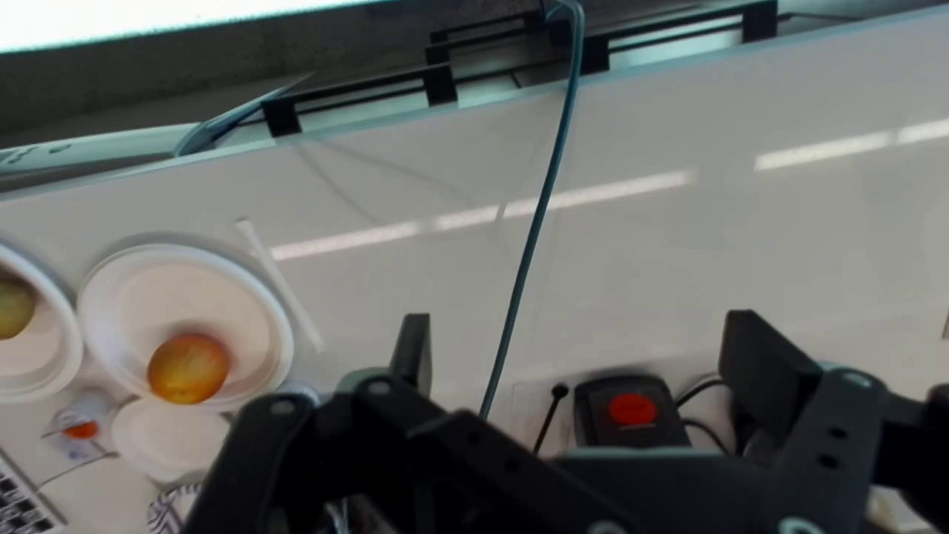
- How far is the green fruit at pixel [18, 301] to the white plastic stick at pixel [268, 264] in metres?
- 0.25 meters
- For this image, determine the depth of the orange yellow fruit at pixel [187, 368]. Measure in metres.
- 0.59 meters
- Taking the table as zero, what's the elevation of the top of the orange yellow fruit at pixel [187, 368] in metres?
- 0.06 meters
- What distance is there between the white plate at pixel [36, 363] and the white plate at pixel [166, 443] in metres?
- 0.17 meters
